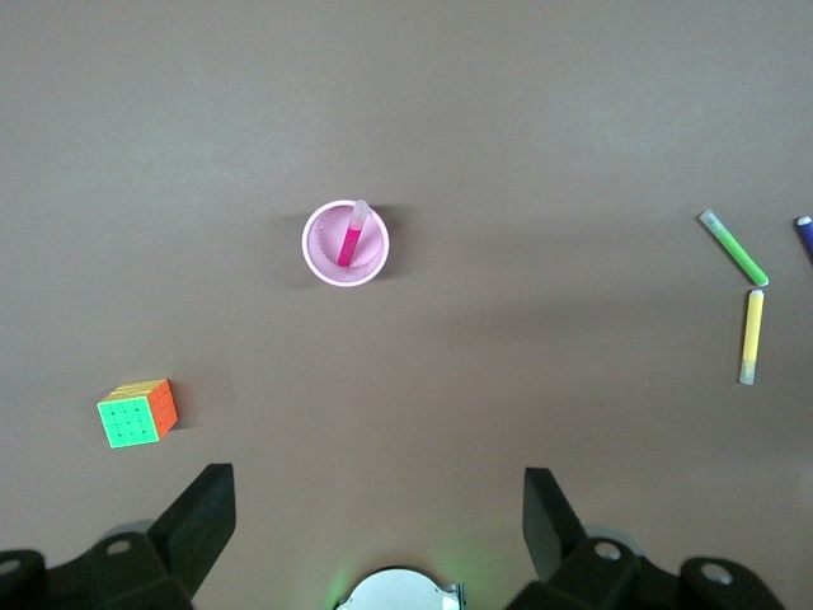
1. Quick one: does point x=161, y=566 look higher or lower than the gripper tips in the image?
In the image, point x=161, y=566 appears lower than the gripper tips.
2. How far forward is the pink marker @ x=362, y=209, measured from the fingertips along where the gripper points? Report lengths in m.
Roughly 0.375 m.
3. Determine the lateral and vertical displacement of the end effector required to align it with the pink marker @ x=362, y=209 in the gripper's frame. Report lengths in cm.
The in-plane displacement from the gripper axis to the pink marker @ x=362, y=209 amounts to 4.1 cm to the left and 13.8 cm up.
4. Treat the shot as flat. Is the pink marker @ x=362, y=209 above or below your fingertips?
The pink marker @ x=362, y=209 appears above the fingertips in the shot.
